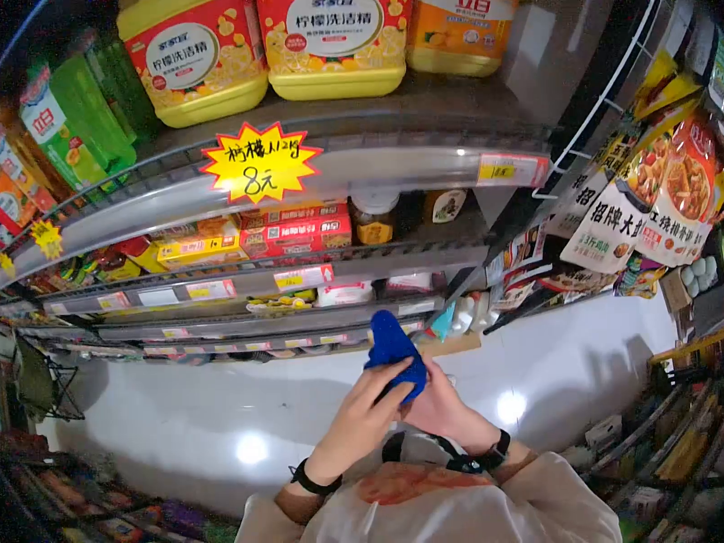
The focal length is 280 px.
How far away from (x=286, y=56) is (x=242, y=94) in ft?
0.217

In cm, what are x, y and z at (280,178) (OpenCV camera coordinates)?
(-7.4, -8.4, 23.4)

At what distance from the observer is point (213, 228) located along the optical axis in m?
0.341

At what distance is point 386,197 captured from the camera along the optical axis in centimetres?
35.3

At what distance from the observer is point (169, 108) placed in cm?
21.4

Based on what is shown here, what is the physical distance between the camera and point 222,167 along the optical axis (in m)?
0.215

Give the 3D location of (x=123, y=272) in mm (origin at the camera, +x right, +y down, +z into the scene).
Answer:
(-438, 4, 371)

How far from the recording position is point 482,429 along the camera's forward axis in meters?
0.310

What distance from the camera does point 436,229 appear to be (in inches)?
18.22

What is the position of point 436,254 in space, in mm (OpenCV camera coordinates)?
(134, -30, 487)

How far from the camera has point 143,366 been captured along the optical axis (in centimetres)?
166.1

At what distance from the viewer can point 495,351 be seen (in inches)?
57.47

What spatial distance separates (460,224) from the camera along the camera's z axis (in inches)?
17.90
